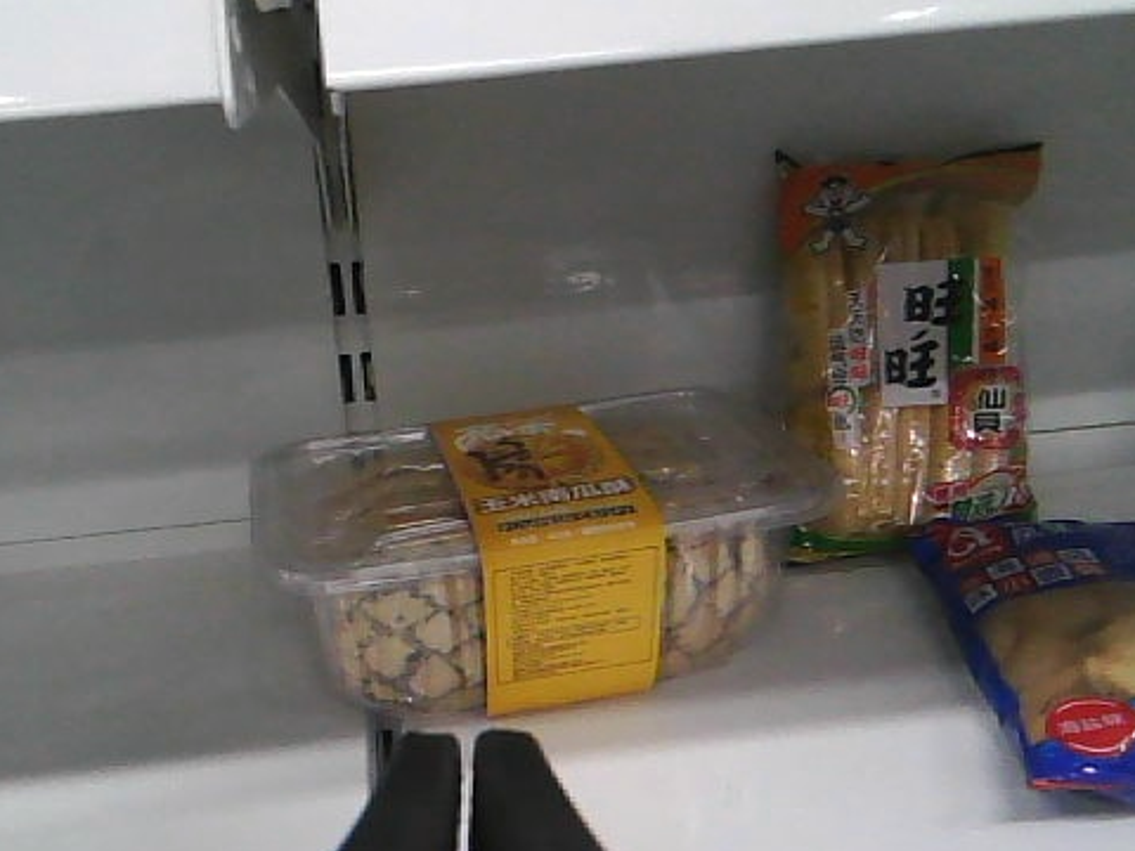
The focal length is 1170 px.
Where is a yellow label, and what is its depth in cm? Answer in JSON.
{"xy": [566, 521], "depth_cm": 46.5}
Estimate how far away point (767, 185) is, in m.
0.61
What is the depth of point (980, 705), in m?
0.48
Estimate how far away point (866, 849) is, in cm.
41.0
